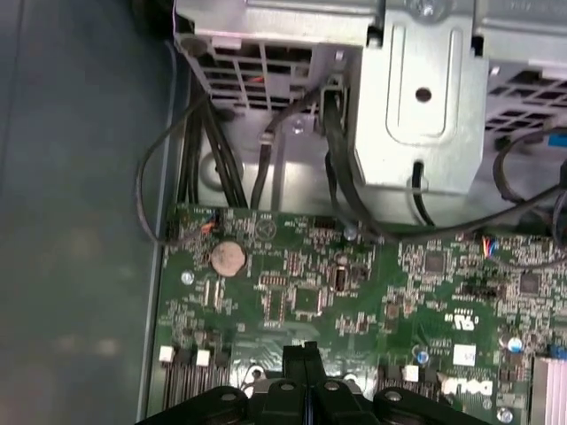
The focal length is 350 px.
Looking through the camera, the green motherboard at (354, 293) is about 20.9 cm away.
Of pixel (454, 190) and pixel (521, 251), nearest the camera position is pixel (454, 190).
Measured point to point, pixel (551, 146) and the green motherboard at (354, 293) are 16.2 cm apart.
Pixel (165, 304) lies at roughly 20.9 cm from the camera.
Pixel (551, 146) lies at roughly 22.7 cm from the camera.
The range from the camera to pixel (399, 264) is 21.0 cm.
